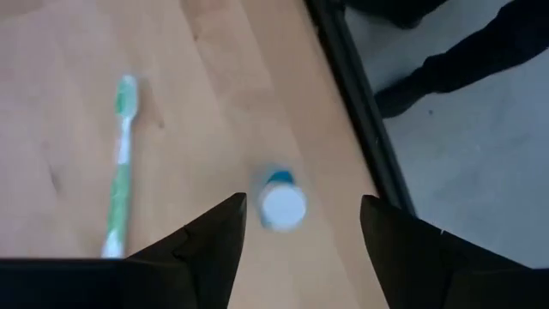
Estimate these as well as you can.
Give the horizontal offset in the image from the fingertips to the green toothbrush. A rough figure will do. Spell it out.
Left one hundred twenty-two millimetres.
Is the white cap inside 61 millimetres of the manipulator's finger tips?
Yep.
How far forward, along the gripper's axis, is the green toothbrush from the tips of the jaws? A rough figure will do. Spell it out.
One hundred eight millimetres.
